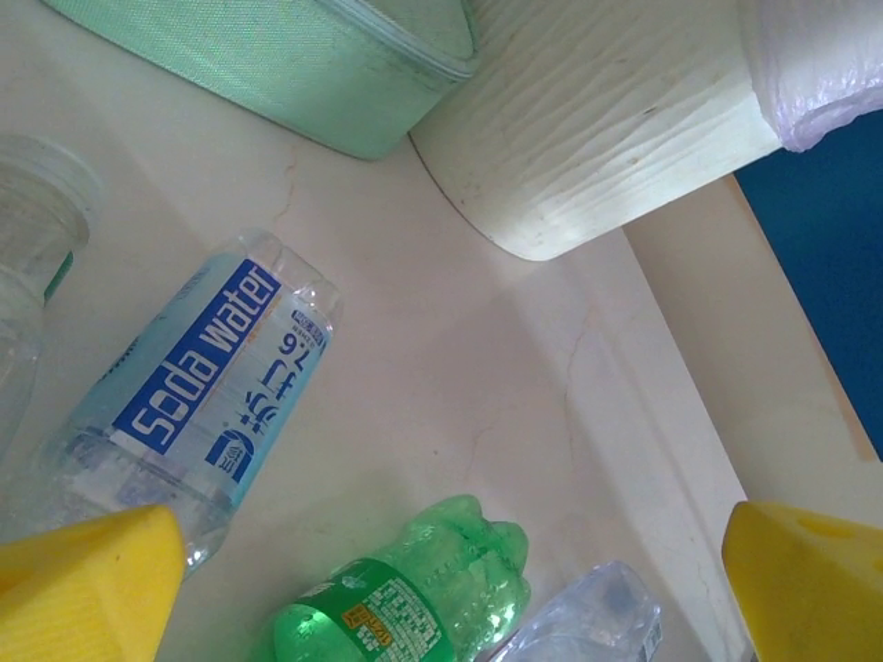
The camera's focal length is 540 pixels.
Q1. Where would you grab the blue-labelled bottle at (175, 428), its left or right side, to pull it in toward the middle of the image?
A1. Right

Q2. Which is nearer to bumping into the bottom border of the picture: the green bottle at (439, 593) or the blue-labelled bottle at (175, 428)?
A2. The green bottle

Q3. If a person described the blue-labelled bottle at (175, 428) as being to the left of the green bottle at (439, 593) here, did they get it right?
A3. Yes

